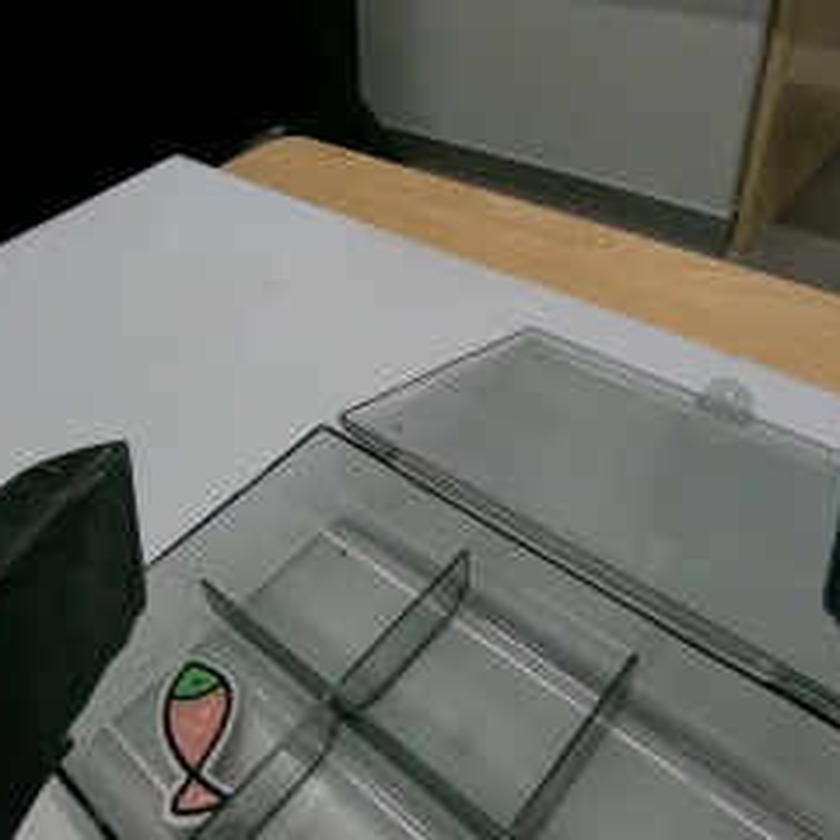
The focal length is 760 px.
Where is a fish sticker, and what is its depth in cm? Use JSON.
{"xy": [197, 712], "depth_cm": 22.8}
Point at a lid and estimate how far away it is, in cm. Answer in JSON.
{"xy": [677, 498], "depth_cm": 27.4}
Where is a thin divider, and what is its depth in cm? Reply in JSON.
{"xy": [589, 736], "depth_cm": 19.8}
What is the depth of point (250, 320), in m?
0.39
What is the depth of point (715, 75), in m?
1.25
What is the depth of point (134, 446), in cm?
32.5
